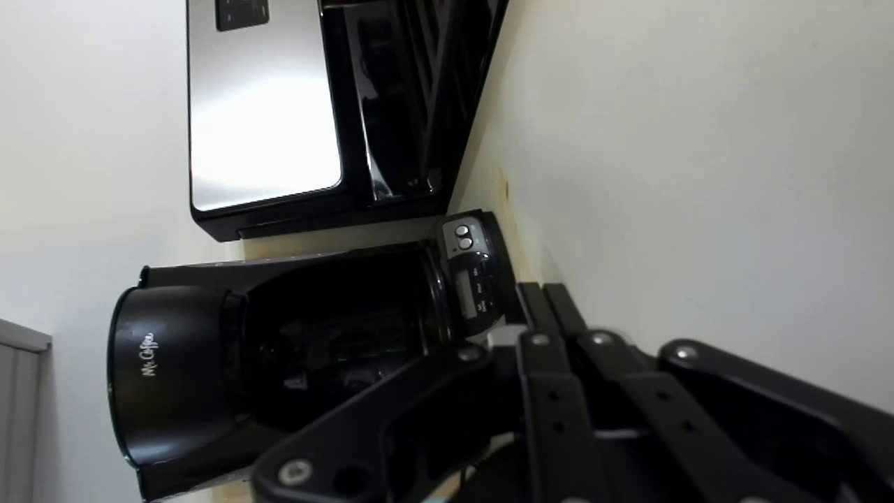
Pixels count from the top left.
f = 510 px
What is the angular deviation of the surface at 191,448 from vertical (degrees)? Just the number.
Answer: 12
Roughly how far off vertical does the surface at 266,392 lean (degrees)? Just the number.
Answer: 58
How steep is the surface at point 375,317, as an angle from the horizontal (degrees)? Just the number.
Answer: 88
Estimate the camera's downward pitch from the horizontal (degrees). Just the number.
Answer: 11
